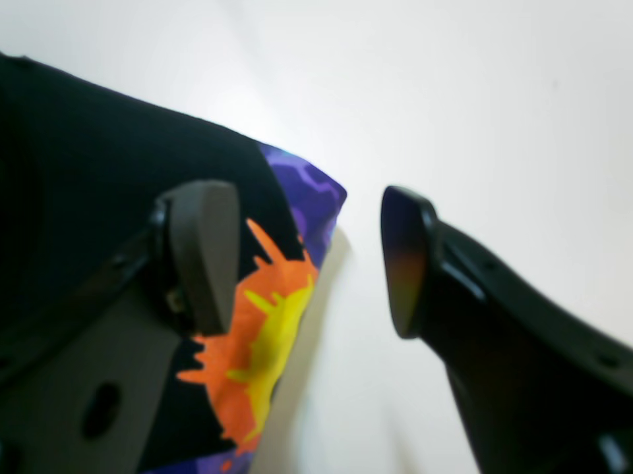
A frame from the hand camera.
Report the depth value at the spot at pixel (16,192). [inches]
7.0
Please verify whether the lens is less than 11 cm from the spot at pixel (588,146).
No
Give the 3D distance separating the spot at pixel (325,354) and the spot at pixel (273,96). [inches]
7.0
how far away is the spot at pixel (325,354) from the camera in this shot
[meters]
0.199
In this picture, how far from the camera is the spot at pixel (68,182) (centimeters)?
17.4
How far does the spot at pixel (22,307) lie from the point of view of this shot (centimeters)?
16.9
